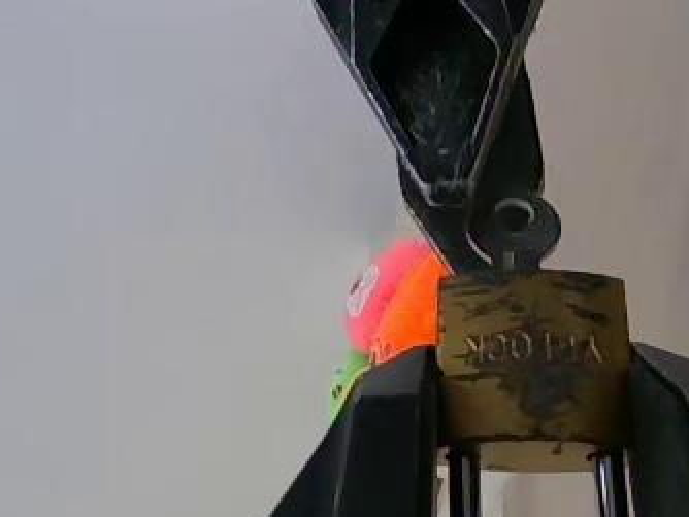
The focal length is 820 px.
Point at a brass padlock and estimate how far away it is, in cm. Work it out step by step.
Position in the image: (533, 355)
Edges: (442, 370), (628, 370)
Size in pixels = 628 - 442 = 186 px
Physical size ≈ 2.2 cm
Distance from the camera = focal length * physical size / size in pixels = 820 * 2.2 / 186 = 9.7 cm
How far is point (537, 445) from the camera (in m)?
0.091
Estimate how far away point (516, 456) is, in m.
0.095
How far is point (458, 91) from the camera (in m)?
0.097
